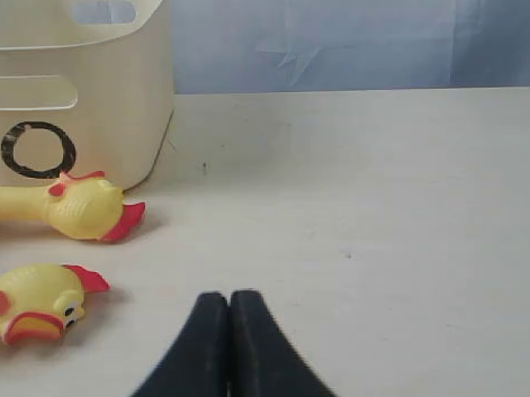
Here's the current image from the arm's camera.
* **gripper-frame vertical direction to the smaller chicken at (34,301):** down
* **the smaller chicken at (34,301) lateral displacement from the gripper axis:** 11.6 centimeters left
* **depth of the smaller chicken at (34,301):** 34.1 centimeters
